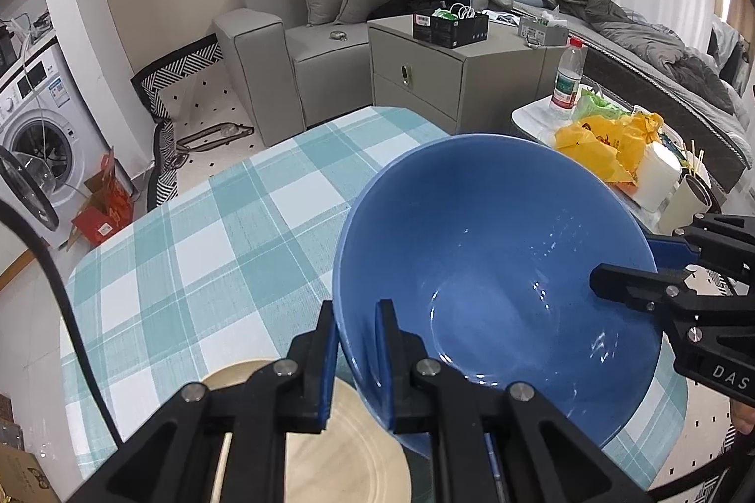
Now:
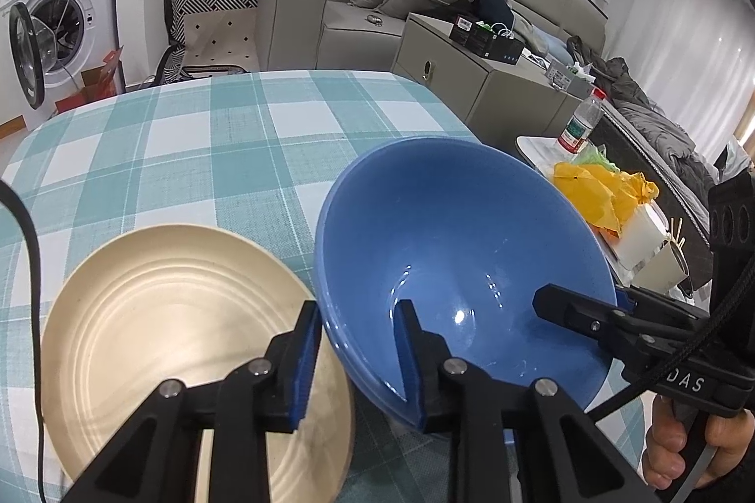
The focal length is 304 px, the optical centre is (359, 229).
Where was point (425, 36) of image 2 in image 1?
[390, 41]
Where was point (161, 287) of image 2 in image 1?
hidden
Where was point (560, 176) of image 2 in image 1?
[563, 146]
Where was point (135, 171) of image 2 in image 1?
[181, 301]
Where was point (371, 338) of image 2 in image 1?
hidden
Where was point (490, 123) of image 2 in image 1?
[482, 107]
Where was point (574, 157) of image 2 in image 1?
[572, 112]
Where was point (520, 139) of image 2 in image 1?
[515, 114]
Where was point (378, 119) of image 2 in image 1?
[373, 171]
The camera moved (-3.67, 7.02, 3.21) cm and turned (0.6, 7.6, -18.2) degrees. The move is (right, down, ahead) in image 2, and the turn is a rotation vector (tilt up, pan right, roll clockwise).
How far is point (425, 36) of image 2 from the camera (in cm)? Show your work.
Match in image 1: (390, 41)
Lens distortion: too large to triangulate
Estimated depth: about 75.2 cm
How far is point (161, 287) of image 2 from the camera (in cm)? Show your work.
Match in image 1: hidden, so can't triangulate
Estimated depth: about 16.7 cm
